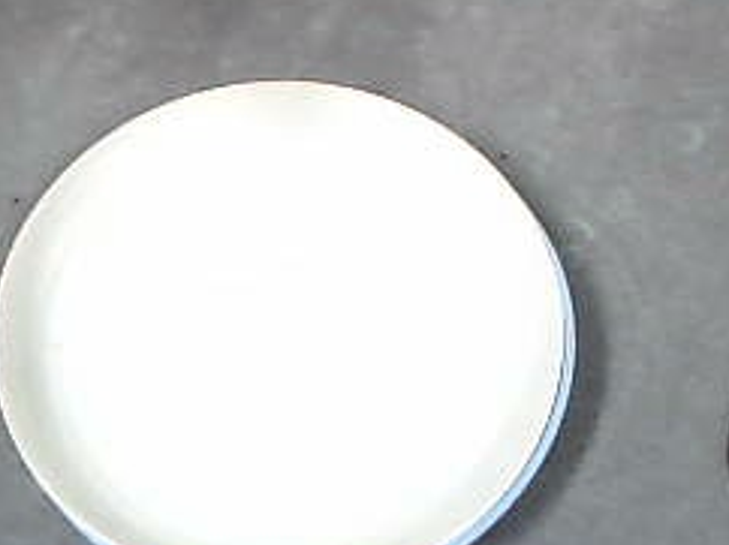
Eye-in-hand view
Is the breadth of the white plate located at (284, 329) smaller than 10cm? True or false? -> False
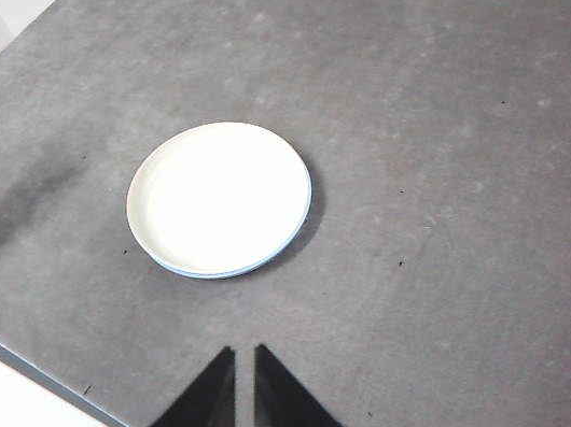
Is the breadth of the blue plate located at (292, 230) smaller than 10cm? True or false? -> False
